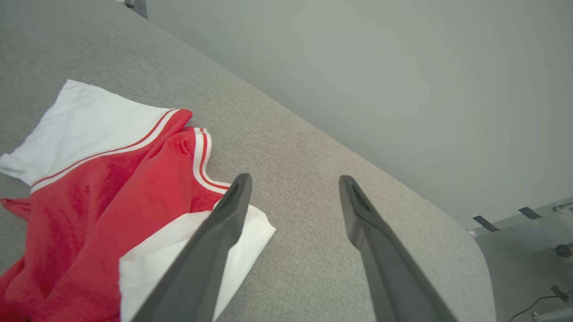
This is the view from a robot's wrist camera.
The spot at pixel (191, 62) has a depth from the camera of 34.1 cm.
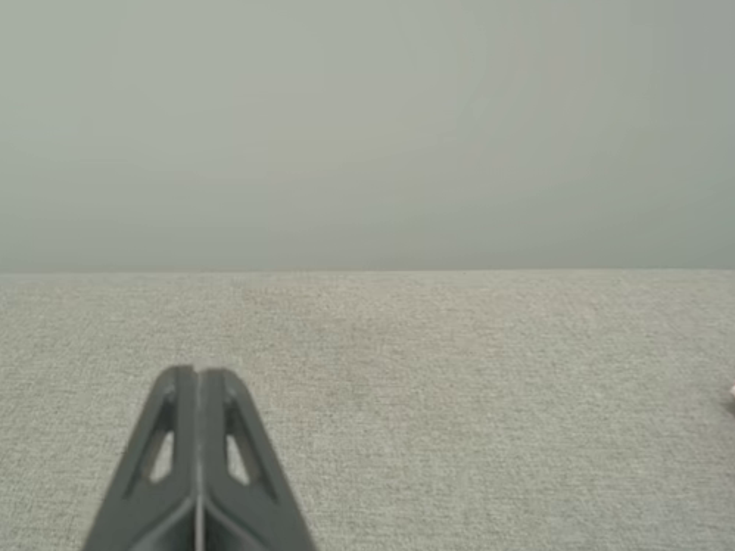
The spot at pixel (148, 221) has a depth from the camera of 62.6 cm.
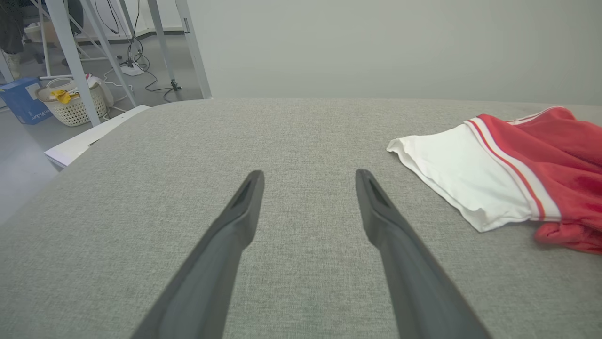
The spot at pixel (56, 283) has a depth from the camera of 15.4 cm.
